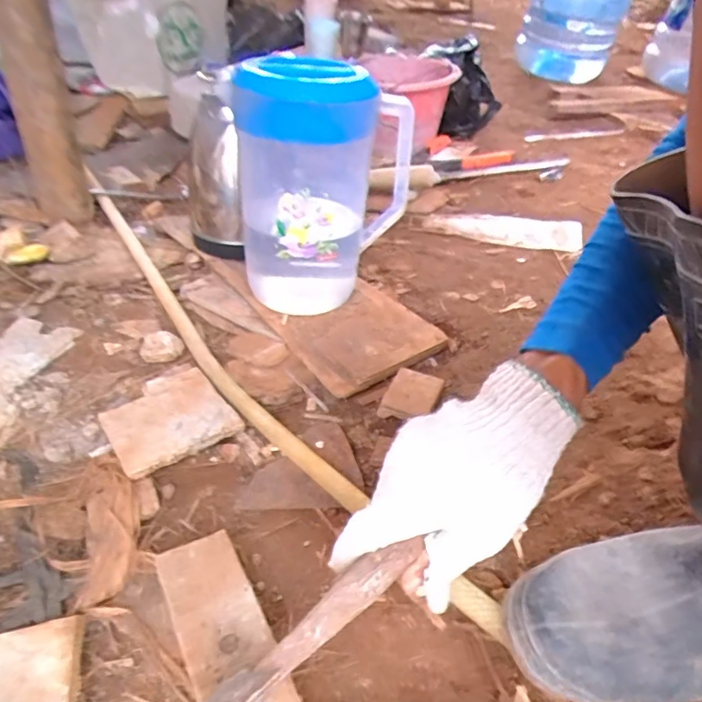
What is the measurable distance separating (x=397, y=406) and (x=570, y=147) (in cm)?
81.8

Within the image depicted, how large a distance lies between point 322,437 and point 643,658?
1.012 feet

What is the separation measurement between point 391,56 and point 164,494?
1.07m

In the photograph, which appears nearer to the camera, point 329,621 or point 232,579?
point 329,621

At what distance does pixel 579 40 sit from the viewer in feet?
4.33

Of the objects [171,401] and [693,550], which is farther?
[171,401]

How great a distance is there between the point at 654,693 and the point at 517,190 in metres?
0.83

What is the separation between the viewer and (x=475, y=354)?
61.4 centimetres

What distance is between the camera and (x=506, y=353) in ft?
2.02

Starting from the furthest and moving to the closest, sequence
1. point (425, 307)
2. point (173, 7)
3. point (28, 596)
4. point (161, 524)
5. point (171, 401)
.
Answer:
1. point (173, 7)
2. point (425, 307)
3. point (171, 401)
4. point (161, 524)
5. point (28, 596)

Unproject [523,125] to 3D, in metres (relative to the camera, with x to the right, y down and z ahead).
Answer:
(0.397, -0.517, 1.186)

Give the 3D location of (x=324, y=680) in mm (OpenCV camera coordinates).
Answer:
(-18, 224, 351)

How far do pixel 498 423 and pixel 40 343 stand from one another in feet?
1.77

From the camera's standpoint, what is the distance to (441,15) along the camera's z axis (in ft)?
6.80

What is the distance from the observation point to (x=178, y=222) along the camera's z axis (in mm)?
859

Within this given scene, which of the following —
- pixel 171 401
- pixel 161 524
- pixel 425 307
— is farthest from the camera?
pixel 425 307

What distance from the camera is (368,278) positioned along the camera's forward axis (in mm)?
755

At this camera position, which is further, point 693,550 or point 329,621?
point 693,550

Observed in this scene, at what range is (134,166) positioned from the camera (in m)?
1.08

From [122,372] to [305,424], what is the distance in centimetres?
22.1

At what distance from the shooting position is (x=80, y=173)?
846 millimetres

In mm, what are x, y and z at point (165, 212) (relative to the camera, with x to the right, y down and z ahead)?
(-342, -255, 952)

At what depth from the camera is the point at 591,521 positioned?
44.6 centimetres
